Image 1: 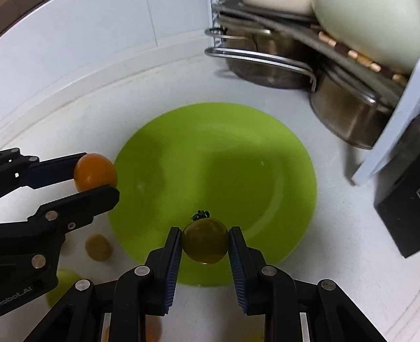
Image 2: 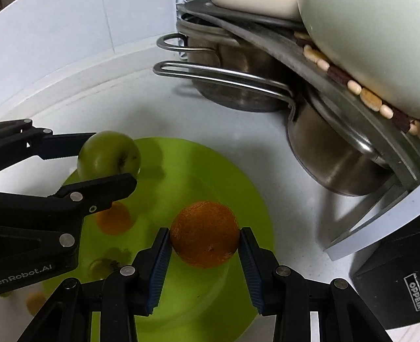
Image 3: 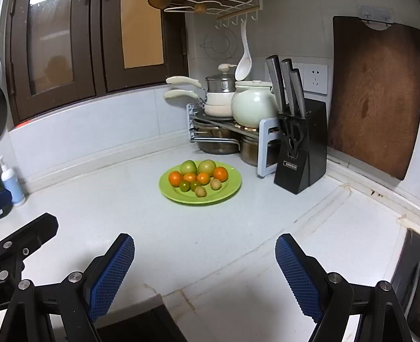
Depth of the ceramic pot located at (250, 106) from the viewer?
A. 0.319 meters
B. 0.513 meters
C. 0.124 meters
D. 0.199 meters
B
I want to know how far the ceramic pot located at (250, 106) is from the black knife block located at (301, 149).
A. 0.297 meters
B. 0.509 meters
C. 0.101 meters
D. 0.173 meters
D
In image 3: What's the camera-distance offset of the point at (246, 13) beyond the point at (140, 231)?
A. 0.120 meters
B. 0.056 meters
A
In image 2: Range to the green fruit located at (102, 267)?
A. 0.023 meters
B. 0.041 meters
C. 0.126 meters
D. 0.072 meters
C
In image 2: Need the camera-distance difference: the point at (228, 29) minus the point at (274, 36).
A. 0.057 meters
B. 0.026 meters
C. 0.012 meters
B
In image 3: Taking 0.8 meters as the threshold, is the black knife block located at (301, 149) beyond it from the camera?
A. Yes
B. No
B
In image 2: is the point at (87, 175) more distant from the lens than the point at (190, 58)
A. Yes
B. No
B
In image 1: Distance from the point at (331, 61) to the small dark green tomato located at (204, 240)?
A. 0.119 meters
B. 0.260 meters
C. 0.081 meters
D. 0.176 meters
B
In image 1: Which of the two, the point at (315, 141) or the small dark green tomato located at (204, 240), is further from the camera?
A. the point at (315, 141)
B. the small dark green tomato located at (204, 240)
A
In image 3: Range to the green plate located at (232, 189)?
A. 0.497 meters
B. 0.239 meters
A
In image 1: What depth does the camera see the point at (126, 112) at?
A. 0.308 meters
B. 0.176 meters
A
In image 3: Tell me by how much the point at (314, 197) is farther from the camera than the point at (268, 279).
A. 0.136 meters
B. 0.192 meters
B
